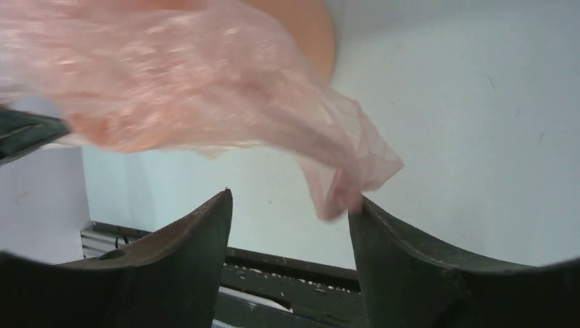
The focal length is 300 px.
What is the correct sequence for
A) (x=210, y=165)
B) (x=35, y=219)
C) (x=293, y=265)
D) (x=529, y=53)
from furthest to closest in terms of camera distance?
(x=35, y=219)
(x=210, y=165)
(x=293, y=265)
(x=529, y=53)

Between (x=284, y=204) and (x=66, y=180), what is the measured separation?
2.247 feet

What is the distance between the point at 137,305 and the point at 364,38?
37.9cm

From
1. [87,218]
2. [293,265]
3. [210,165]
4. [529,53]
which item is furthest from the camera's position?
[87,218]

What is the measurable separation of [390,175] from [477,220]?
0.343ft

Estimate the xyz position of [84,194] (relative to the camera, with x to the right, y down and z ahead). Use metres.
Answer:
(-0.581, 0.085, 0.815)

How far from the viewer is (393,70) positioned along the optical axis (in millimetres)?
352

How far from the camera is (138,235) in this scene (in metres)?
0.670

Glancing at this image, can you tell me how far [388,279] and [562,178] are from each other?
0.997 ft

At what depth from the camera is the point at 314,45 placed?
378 mm

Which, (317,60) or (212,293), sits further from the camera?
(317,60)

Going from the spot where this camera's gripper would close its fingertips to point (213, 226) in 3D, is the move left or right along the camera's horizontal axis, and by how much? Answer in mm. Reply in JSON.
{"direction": "left", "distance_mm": 29}

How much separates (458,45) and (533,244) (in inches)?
8.76

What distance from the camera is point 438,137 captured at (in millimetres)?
335

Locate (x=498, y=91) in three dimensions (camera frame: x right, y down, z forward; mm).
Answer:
(213, -75, 302)

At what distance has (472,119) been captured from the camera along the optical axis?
1.037 ft

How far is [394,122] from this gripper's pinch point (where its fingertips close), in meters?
0.253

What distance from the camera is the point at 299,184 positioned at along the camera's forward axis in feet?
1.432

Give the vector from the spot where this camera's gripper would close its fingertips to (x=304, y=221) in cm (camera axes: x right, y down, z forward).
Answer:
(2.0, 6.9, 28.9)

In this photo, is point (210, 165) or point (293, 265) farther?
point (210, 165)

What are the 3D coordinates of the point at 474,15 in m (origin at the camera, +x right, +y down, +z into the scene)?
(0.191, -0.156, 0.306)

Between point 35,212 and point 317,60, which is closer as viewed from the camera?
point 317,60

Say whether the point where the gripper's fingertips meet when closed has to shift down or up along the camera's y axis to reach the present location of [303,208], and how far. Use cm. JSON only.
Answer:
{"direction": "down", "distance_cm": 4.8}

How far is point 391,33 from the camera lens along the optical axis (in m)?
0.349

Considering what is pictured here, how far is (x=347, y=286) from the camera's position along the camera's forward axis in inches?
16.23

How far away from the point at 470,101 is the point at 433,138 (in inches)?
2.11

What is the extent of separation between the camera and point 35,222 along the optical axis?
72.9 centimetres
